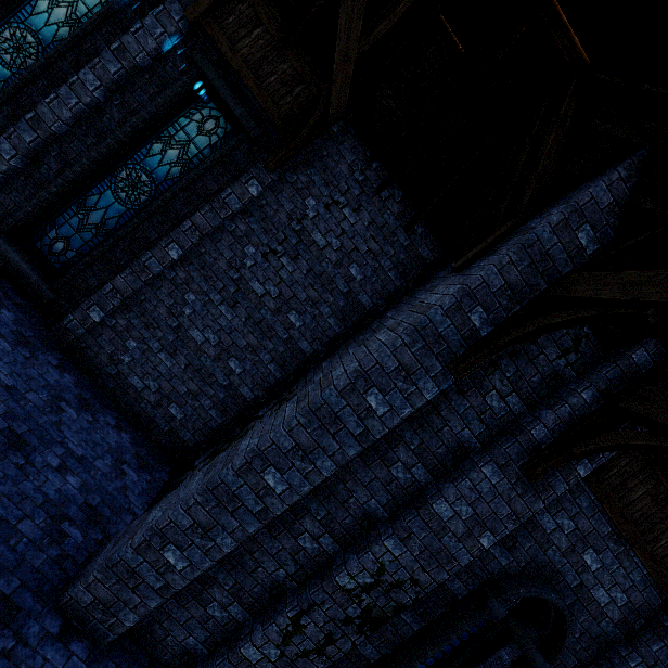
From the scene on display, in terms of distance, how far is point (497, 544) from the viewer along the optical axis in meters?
4.67

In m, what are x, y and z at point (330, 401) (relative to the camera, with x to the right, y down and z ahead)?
(-0.04, 0.76, 3.93)

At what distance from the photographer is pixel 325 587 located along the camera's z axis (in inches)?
169

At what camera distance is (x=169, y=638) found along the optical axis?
4.59 m

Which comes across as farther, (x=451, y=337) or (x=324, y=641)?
(x=324, y=641)

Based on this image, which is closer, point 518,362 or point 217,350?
point 518,362

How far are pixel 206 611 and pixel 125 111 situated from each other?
8288mm

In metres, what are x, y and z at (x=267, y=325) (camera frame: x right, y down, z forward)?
(-1.34, -0.17, 7.04)

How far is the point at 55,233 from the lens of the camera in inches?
274

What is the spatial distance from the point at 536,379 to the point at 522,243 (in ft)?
5.68

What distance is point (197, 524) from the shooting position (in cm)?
406

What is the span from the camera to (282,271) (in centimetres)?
690

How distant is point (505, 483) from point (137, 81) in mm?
8932

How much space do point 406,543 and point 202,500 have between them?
2.50 metres

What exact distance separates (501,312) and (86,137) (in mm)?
7826

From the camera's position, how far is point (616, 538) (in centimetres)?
478

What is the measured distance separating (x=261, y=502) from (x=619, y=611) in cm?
542

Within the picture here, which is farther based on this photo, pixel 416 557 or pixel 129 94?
pixel 129 94

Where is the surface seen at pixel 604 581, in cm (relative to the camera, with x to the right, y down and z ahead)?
(382, 349, 487)

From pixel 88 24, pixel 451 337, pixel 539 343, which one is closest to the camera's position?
pixel 451 337

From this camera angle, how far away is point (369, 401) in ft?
13.0

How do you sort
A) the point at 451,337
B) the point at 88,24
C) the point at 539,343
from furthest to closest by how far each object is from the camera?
the point at 88,24
the point at 539,343
the point at 451,337

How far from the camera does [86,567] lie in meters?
4.46
